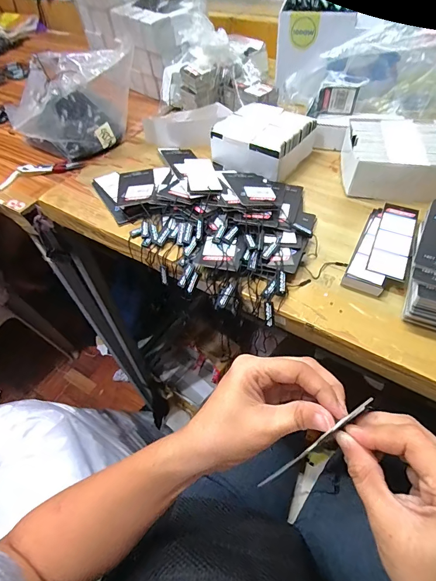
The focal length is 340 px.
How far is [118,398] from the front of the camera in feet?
4.076

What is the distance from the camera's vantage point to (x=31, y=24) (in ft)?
3.611

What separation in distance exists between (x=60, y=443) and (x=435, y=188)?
29.29 inches

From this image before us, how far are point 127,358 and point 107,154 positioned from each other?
18.45 inches

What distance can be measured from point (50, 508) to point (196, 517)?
13.1 centimetres

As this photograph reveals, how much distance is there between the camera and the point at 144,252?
406mm

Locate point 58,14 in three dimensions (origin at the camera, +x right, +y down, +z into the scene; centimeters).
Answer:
(-47.2, -81.9, 103.4)

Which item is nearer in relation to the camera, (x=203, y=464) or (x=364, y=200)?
(x=203, y=464)

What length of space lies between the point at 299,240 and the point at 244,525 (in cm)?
29.8

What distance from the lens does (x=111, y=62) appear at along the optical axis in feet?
1.534

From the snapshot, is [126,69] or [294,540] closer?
[294,540]

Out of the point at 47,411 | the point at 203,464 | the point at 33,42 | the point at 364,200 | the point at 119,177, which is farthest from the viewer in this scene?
the point at 33,42

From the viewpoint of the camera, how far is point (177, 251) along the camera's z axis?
39.6cm

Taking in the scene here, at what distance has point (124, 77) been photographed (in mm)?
489

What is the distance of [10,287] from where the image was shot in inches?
41.62

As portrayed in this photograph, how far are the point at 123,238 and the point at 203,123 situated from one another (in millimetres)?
261

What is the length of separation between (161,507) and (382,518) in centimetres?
15.0

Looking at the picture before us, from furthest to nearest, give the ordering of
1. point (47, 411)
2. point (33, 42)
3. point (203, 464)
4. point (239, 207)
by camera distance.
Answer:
point (33, 42) → point (47, 411) → point (239, 207) → point (203, 464)

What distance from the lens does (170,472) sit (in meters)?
0.225

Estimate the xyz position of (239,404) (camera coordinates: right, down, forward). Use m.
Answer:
(0.014, 0.073, 0.218)

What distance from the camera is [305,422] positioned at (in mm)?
213

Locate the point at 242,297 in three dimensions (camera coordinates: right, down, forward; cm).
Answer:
(2.6, 0.8, 35.9)

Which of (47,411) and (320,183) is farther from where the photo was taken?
(47,411)
